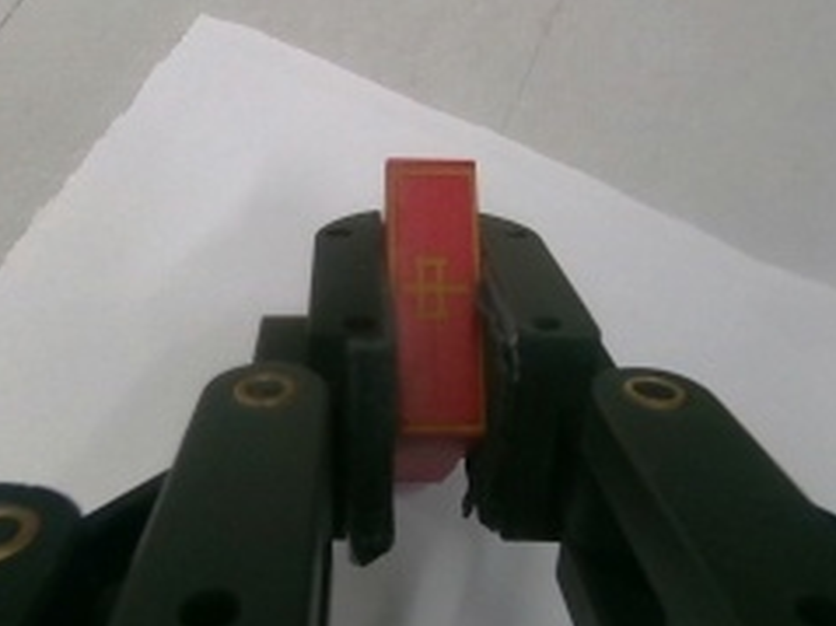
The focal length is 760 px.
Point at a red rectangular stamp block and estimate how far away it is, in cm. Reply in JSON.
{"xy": [431, 306], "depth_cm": 10.0}
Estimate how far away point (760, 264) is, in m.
0.138
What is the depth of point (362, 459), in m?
0.088
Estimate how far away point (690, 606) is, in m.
0.059
